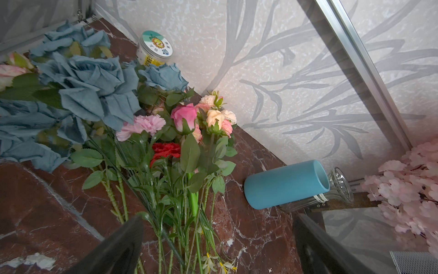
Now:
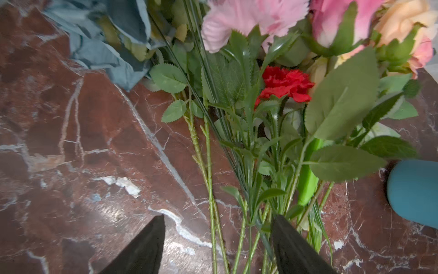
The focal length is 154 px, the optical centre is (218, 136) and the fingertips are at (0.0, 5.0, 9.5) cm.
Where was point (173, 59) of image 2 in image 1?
[92, 145]
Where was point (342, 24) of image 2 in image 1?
[183, 124]
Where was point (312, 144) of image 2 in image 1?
[186, 176]
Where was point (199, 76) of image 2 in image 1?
[113, 153]
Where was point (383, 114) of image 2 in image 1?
[218, 156]
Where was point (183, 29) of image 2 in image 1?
[101, 130]
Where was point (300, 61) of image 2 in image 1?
[174, 137]
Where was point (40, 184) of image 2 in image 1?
out of view
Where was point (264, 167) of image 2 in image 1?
[166, 199]
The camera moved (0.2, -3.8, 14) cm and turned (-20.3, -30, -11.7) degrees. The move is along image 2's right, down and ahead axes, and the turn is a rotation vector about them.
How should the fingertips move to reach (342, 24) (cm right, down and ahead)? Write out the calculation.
Match in image 1: (183, 124)
Lens distortion: small
With the camera's turn undone = (183, 124) rotated by (20.3, 30, 11.7) degrees = (277, 64)
Shift in x = 277 - 342 = -65 px
Pixels from centre = 277 - 218 = 59 px
Depth = (focal length × move right - pixels from centre × move ahead) / shift = (154 × 0.2 - 59 × 14) / (-65) = (30.8 - 826) / (-65) = -795.2 / (-65) = 12.2 cm
Right of the camera ≈ 10.0 cm
Down from the camera ≈ -8.4 cm
From the fingertips = (right, down, depth) - fingertips = (10.0, -8.4, 12.2) - (0.0, 5.0, 9.5) = (10.0, -13.4, 2.7) cm
Between the fingers? no
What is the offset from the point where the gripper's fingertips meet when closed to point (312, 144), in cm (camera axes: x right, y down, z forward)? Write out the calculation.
Match in image 1: (186, 176)
Lens distortion: small
With the camera's turn undone = (186, 176) rotated by (20.3, 30, 11.7) degrees = (267, 121)
Shift in x = 267 - 312 = -45 px
Pixels from centre = 267 - 218 = 49 px
Depth = (focal length × move right - pixels from centre × move ahead) / shift = (154 × 0.2 - 49 × 14) / (-45) = (30.8 - 686) / (-45) = -655.2 / (-45) = 14.6 cm
Right of the camera = (x - centre x) × depth / focal length = (312 - 218) × 14.6 / 154 = 8.9 cm
Down from the camera = (y - centre y) × depth / focal length = (144 - 136) × 14.6 / 154 = 0.8 cm
From the fingertips = (right, down, depth) - fingertips = (8.9, 0.8, 14.6) - (0.0, 5.0, 9.5) = (8.9, -4.2, 5.1) cm
Between the fingers? no
